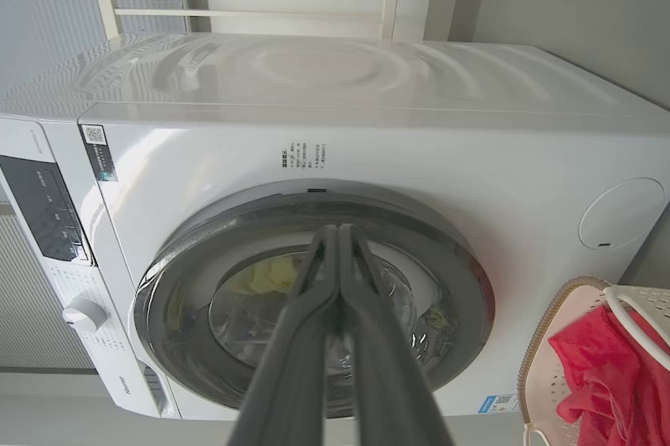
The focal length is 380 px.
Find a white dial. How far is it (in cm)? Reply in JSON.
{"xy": [83, 313], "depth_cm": 48.6}
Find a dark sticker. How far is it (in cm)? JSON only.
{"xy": [93, 132], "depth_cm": 35.2}
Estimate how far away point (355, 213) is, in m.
0.358
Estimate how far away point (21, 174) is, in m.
0.386
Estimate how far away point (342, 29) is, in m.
1.029
